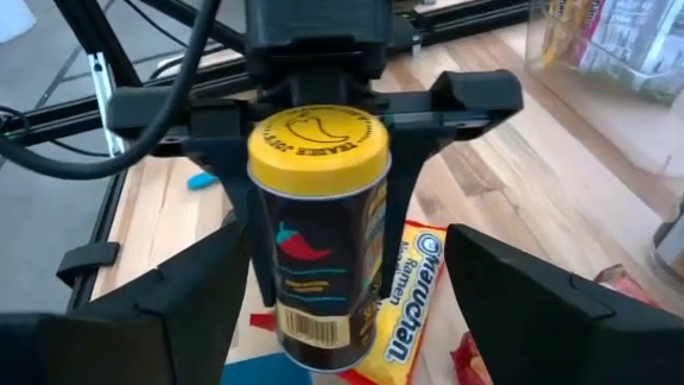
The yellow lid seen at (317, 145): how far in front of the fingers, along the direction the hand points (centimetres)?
2.3 centimetres.
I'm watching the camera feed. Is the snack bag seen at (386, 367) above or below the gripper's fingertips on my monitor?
Below.
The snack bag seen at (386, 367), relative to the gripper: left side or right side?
Right.
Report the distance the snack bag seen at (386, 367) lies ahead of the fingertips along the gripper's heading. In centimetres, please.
8.6 centimetres.
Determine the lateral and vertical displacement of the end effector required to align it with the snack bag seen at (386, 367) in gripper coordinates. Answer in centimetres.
3.5 centimetres right; 14.3 centimetres down.
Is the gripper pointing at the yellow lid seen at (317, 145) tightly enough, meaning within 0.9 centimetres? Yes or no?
No.
